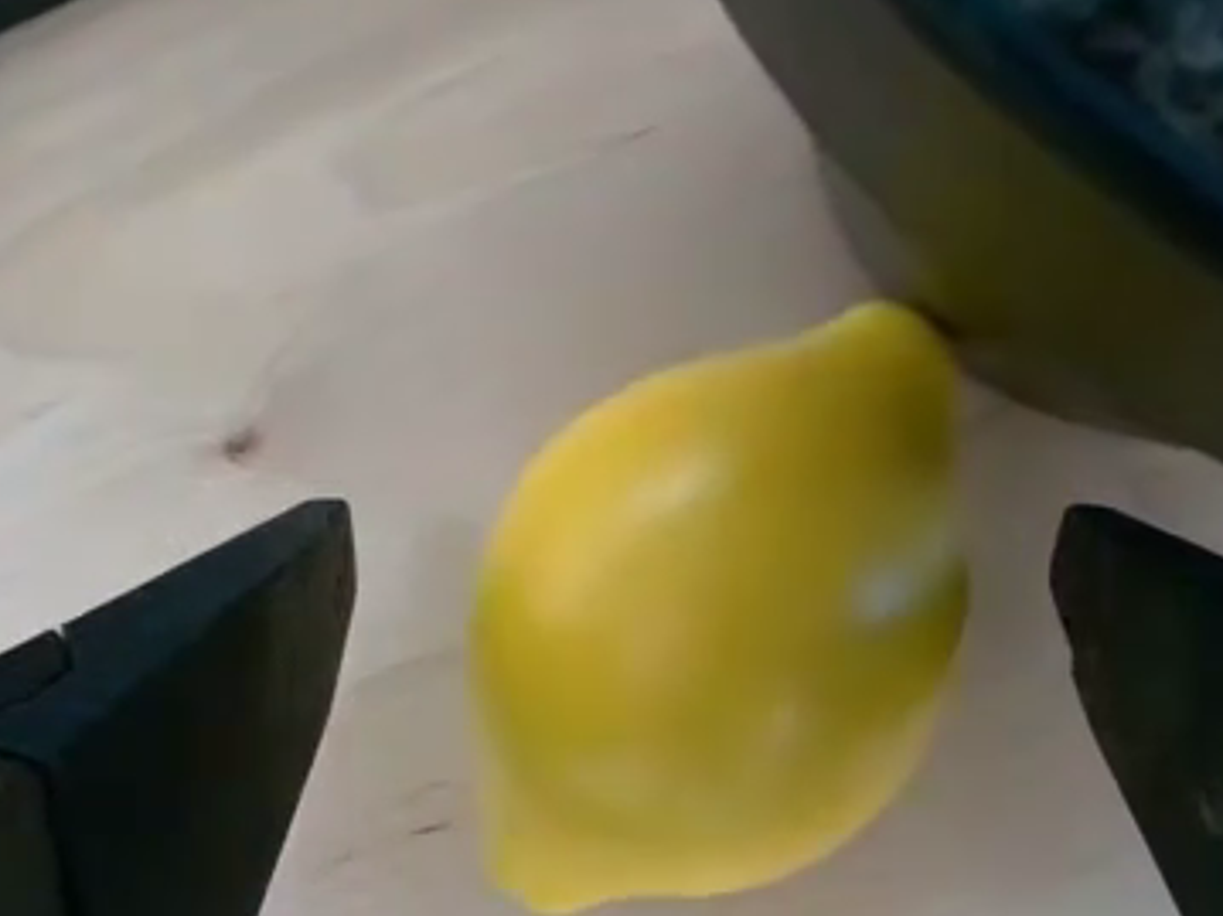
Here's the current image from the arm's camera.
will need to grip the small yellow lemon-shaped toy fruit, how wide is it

I'd say 49 mm.

